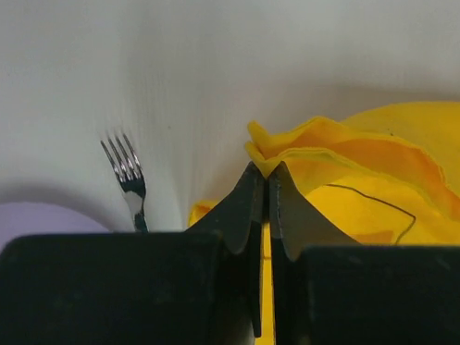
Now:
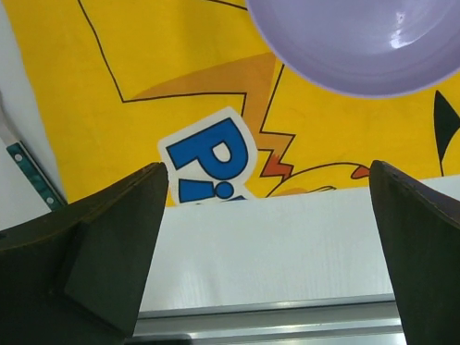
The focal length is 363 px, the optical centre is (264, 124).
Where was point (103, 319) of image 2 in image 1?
on the gripper
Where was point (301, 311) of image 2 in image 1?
out of view
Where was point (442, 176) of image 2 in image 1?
out of view
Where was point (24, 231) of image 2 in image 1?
on the gripper
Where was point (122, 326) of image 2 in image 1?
on the gripper
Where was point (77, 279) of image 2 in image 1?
on the gripper
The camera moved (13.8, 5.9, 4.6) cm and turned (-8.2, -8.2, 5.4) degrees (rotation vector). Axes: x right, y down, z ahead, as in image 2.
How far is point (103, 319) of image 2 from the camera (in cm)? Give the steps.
Same point in image 1: it moves with the camera, so can't triangulate
Depth by eye ≈ 9.3 cm
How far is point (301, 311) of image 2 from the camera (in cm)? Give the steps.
Same point in image 1: out of view, so can't triangulate
Depth by eye ≈ 36.5 cm
